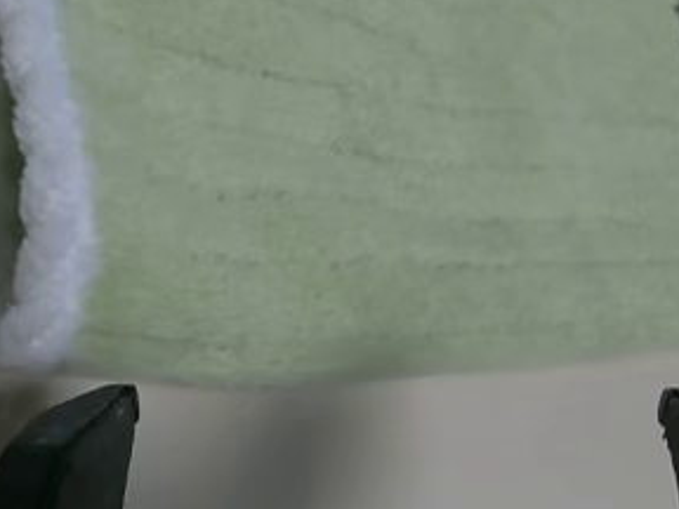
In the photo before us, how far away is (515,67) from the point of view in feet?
0.749

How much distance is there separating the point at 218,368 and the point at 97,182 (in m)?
0.037

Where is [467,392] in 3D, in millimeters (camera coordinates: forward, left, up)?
(194, -27, -29)

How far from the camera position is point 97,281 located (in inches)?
5.37

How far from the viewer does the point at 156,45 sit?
16.4cm

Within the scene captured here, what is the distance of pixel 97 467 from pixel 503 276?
0.122 metres

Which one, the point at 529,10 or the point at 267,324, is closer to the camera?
the point at 267,324

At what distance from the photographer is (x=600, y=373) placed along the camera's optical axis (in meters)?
0.225

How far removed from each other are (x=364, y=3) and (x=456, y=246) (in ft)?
0.180

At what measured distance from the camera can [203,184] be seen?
0.534ft

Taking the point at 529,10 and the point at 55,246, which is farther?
the point at 529,10

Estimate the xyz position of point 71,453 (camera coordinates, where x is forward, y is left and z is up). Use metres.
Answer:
(0.094, 0.028, -0.021)

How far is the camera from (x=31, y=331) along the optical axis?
5.15 inches

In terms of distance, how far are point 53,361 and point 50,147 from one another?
0.103 feet

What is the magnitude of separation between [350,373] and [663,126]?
13.9cm

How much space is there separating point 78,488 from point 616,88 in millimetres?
201

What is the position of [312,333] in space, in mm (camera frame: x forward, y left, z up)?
(170, 5, -15)

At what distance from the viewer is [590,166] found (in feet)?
0.778

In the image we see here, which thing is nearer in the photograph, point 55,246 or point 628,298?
point 55,246

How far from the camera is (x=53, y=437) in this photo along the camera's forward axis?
97 millimetres

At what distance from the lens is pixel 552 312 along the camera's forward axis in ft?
0.704
